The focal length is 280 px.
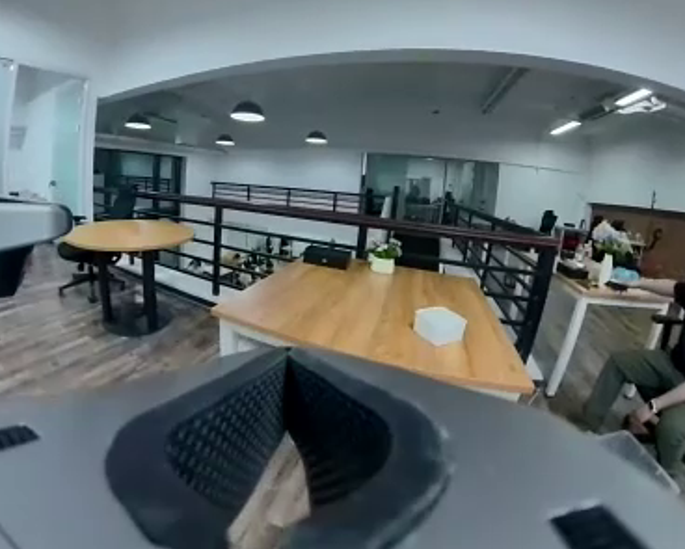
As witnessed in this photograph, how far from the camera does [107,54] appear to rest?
1.943 metres

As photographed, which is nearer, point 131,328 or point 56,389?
point 56,389

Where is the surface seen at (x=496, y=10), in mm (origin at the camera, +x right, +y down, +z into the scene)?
(1087, -1599, 1244)

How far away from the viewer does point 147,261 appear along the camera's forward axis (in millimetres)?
1685

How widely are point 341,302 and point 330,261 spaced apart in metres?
0.423

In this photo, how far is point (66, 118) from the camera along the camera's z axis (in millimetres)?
2098

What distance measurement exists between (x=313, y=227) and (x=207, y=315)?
4.138 m

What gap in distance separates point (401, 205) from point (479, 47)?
574.0 centimetres

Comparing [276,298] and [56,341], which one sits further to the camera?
[56,341]

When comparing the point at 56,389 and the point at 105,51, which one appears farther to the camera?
the point at 105,51

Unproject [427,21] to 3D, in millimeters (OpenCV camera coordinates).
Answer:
(628, -1580, 1363)

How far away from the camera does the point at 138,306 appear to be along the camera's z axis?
6.900ft

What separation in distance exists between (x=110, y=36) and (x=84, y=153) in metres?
1.535

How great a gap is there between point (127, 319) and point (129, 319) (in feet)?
0.055

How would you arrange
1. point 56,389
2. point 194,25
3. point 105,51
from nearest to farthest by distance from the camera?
point 56,389 < point 194,25 < point 105,51

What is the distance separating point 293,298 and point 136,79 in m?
2.923

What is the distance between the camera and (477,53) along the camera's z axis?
1383 millimetres

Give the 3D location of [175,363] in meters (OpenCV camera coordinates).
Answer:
(-1.036, 0.616, 1.619)

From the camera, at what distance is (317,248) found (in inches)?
61.01

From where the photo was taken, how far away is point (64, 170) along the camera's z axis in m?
2.304

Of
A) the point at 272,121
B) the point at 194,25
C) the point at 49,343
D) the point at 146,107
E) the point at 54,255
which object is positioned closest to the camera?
the point at 49,343

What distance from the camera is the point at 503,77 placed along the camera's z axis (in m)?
4.023

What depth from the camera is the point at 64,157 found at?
2258mm
